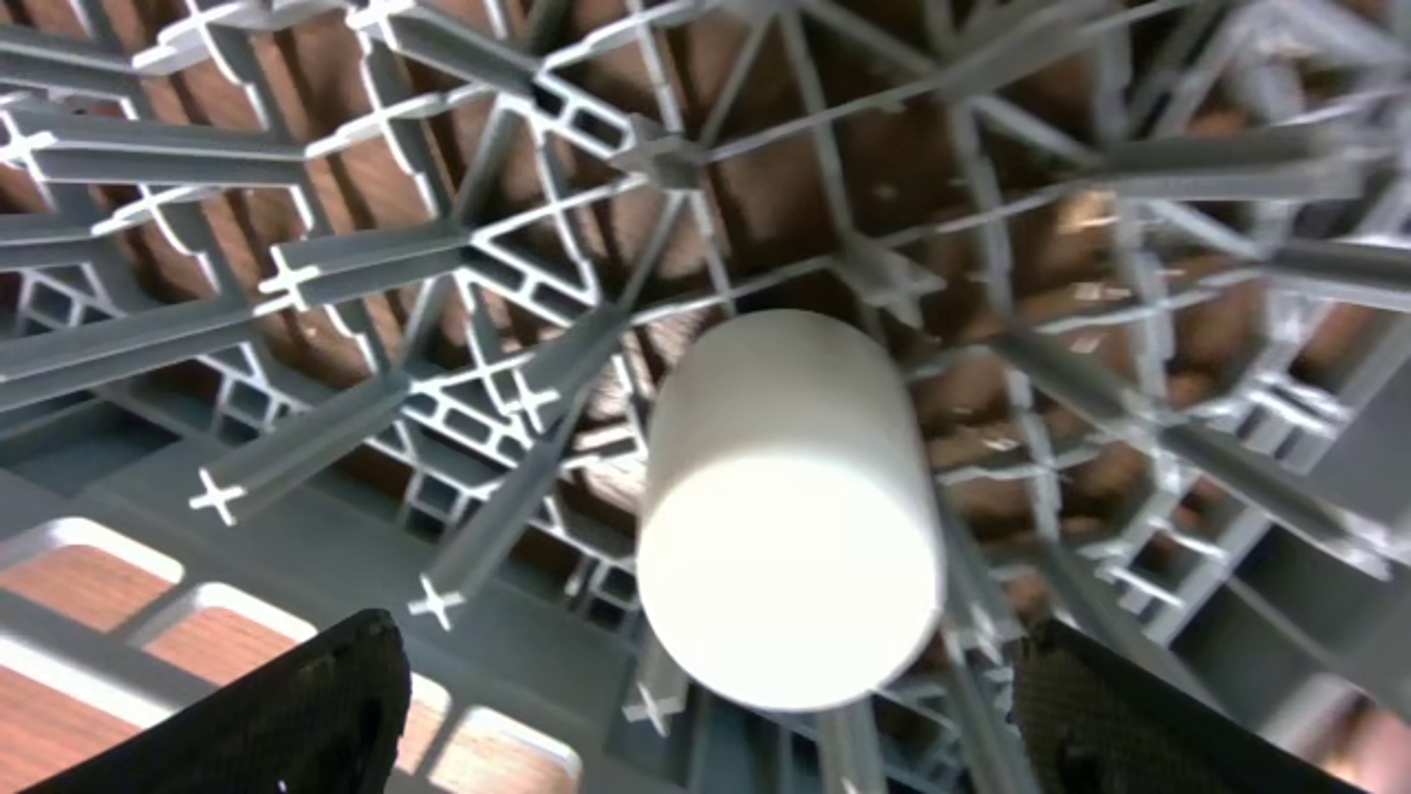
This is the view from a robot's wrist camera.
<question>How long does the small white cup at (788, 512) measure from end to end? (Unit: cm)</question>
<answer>9.2 cm</answer>
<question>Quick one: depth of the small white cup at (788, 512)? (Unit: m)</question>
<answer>0.127 m</answer>
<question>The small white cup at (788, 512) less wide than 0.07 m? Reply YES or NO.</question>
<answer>YES</answer>
